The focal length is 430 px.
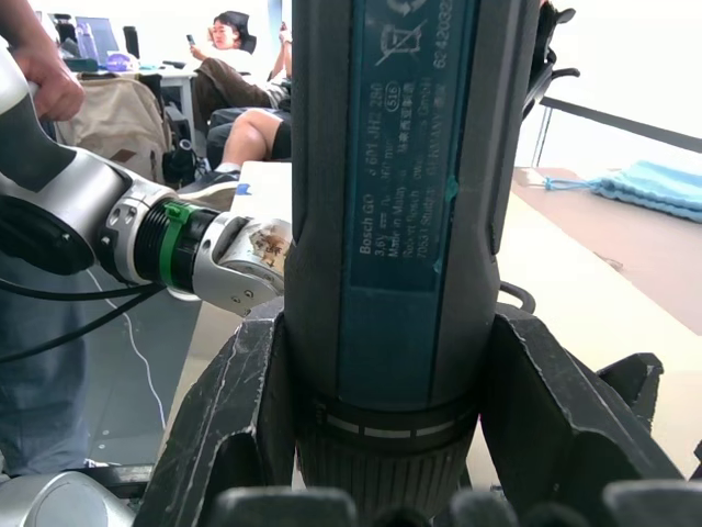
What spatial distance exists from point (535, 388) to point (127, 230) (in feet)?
0.858

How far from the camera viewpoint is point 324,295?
0.067 meters

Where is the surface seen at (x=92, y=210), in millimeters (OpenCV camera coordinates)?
(-157, -30, 262)

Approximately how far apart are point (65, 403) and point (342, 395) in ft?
2.968

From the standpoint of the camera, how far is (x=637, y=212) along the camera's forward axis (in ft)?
2.042

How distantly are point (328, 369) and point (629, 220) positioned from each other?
2.147ft

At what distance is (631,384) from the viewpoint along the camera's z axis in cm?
12.5

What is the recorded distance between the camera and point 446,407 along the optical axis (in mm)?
73

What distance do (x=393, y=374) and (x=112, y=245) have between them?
0.818 feet

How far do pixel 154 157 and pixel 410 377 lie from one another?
4.061 ft

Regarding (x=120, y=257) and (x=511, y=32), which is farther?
(x=120, y=257)

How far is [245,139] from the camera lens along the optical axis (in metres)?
1.281

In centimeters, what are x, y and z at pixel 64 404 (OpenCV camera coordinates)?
(-51.8, 26.3, 77.5)

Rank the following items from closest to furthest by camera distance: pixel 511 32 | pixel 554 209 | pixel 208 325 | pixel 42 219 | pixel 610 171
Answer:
pixel 511 32 → pixel 42 219 → pixel 208 325 → pixel 554 209 → pixel 610 171

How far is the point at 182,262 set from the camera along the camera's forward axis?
263 millimetres

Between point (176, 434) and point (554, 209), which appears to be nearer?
point (176, 434)

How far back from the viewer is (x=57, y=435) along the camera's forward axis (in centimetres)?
80.1

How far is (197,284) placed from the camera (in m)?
0.264

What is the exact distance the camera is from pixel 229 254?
25.8 centimetres

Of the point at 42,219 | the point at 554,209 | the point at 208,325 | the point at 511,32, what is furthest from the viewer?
the point at 554,209

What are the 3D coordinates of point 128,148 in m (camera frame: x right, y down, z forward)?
(-0.568, -0.285, 1.103)

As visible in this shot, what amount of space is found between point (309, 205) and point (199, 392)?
3.2 cm

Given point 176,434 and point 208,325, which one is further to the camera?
point 208,325
